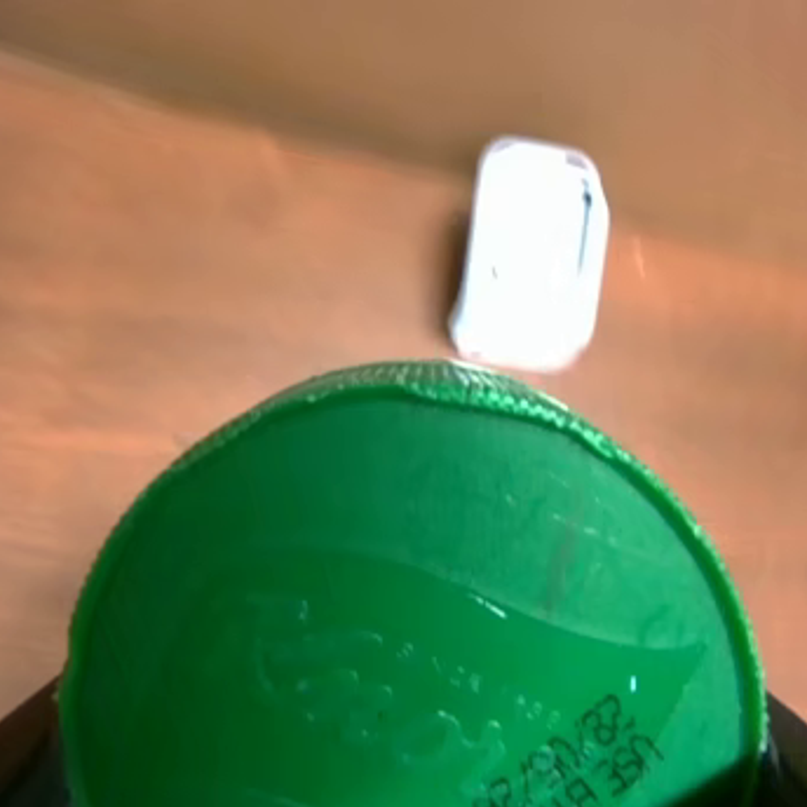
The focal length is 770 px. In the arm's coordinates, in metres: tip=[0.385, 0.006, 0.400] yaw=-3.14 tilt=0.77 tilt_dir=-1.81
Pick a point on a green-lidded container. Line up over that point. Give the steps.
Green-lidded container: pixel (414, 653)
Spot straight below the gripper: (391, 693)
Error right in the picture ≈ -0.005 m (as if seen from straight overhead; perspective puts the point's pixel right of the landing spot)
Error up in the picture ≈ 0.005 m
Picture right, in the arm's axes = (cos(yaw), sin(yaw)) = (cos(-3.14), sin(-3.14)) = (-1.000, -0.002)
Picture up, in the arm's axes = (-sin(yaw), cos(yaw)) = (0.002, -1.000)
Move = error right × picture right + error up × picture up = -0.005 × (-1.000, -0.002) + 0.005 × (0.002, -1.000) = (0.005, -0.005) m
New position = tip + move = (0.385, 0.006) + (0.005, -0.005) = (0.390, 0.001) m
Distance to move = √(0.005² + (-0.005)²) = 0.007 m
Lined up before moving (within 0.02 m)? 0.007 < 0.02, so yes
